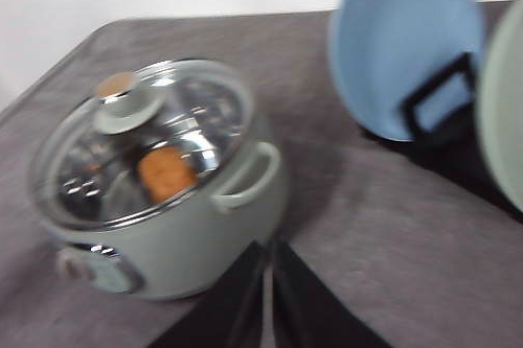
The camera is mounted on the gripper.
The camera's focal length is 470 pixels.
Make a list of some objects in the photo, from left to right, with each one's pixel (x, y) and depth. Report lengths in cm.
- gray pot with lid: [153, 186]; 48.1 cm
- orange food piece: [163, 170]; 48.4 cm

